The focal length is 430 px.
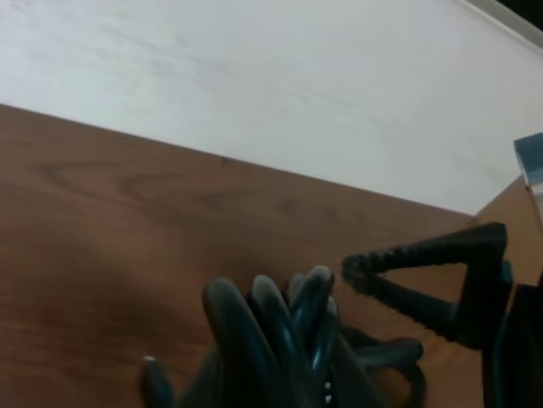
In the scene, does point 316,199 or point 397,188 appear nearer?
point 316,199

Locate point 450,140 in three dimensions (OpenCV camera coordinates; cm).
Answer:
(33.6, -12.0, 78.9)

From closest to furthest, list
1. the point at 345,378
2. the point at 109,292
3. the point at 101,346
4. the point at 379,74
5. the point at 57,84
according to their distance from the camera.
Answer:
the point at 345,378 → the point at 101,346 → the point at 109,292 → the point at 57,84 → the point at 379,74

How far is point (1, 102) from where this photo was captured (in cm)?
54.1

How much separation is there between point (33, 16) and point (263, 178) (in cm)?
37.8

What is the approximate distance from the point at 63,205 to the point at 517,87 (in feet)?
2.422

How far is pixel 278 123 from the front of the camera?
0.667 meters

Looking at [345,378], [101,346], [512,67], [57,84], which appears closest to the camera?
[345,378]

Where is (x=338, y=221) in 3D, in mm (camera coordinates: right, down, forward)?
(114, 30, 722)

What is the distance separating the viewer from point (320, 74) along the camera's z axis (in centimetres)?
62.0

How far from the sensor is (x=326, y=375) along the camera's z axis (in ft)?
0.227

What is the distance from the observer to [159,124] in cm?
61.9

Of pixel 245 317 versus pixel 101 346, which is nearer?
pixel 245 317

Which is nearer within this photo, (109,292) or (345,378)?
(345,378)

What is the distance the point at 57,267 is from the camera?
431 mm

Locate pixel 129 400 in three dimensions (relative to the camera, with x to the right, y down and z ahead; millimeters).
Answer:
(-124, 173, 379)

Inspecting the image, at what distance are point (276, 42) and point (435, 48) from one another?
250 mm

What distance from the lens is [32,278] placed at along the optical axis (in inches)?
16.22

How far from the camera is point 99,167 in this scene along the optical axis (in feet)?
1.799

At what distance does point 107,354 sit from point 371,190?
1.921 feet

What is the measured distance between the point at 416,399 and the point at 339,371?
1.773 ft

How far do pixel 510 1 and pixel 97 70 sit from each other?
65.5cm

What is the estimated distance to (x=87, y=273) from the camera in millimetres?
443
